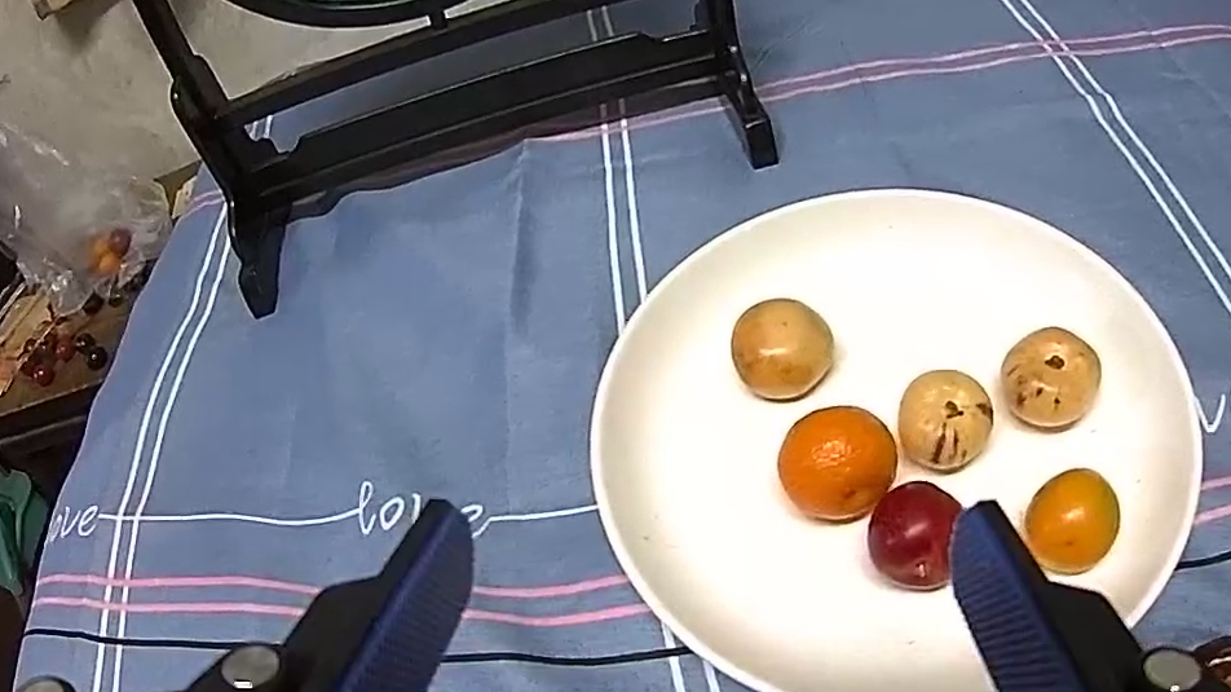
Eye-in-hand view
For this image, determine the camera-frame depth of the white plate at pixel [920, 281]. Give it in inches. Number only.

15.0

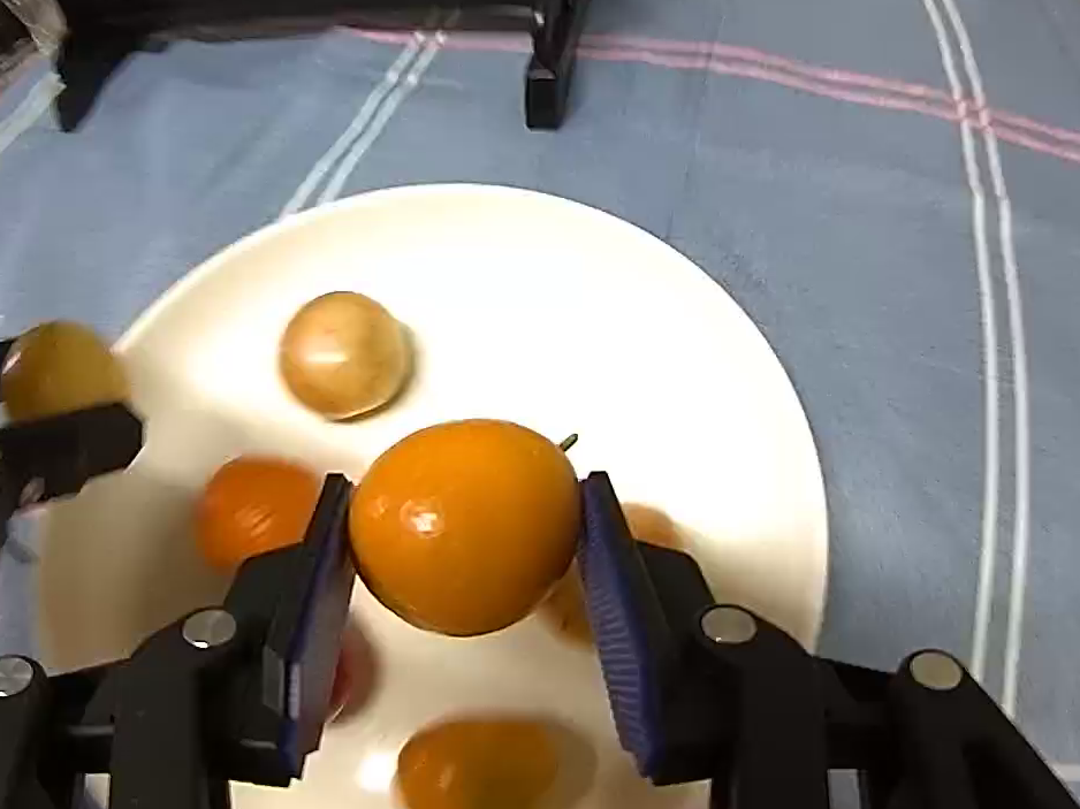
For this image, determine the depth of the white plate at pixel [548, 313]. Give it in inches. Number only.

9.9

